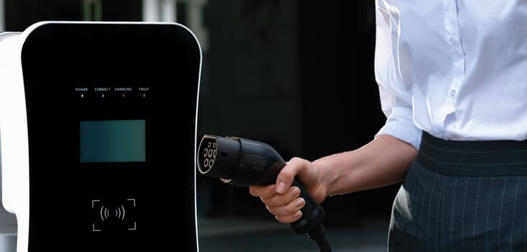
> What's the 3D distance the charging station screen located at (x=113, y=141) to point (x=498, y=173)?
0.64 metres.
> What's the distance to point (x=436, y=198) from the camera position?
2.45 metres.
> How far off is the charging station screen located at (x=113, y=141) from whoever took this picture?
2.16 metres.
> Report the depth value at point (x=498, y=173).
2.37 metres.
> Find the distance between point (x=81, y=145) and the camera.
2.14 metres.
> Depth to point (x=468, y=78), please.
2.39 metres.
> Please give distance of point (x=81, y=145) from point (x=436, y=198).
0.64 metres.
